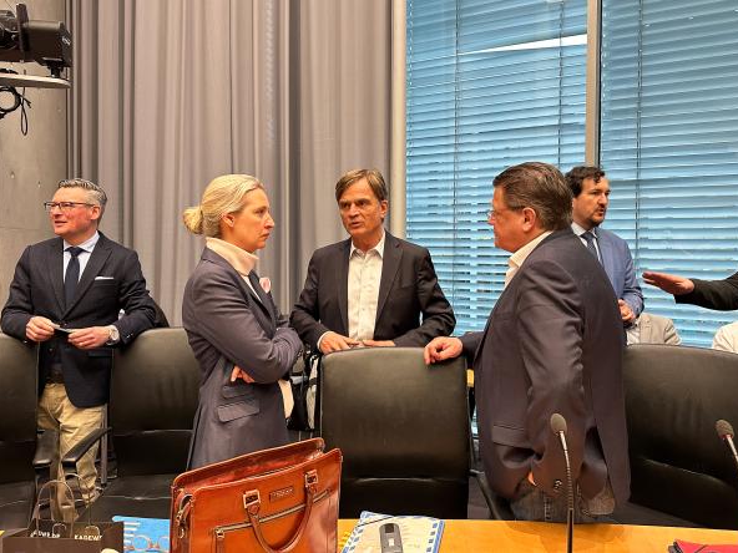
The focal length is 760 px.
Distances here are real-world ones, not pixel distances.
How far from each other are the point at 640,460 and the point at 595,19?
267cm

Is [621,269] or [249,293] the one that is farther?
[621,269]

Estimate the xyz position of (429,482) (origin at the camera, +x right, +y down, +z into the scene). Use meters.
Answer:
(0.18, 0.63, 2.31)

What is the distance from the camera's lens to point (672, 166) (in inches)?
157

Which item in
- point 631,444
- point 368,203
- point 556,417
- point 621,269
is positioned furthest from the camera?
point 621,269

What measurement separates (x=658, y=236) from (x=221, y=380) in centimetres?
271

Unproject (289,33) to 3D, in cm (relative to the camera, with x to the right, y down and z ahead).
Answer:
(-47, -143, 446)

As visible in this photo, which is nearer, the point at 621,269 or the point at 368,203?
the point at 368,203

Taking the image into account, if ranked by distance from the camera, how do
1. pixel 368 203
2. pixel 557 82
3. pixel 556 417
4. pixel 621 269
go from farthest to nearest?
pixel 557 82
pixel 621 269
pixel 368 203
pixel 556 417

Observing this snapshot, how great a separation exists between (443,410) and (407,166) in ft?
8.54

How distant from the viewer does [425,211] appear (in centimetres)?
467

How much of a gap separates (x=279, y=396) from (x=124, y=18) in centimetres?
325

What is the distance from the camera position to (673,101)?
398 centimetres

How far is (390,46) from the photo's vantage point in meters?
4.36

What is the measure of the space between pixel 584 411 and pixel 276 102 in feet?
10.4

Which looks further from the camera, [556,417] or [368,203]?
[368,203]

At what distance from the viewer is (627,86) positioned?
4.10 metres

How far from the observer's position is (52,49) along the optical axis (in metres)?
3.33

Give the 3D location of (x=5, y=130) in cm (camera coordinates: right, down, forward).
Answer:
(-191, -77, 399)

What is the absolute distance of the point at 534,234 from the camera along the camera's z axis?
6.65 feet

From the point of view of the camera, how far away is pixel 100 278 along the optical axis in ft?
10.5

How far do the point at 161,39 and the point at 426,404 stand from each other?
3.30m

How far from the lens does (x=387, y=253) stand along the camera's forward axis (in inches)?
119
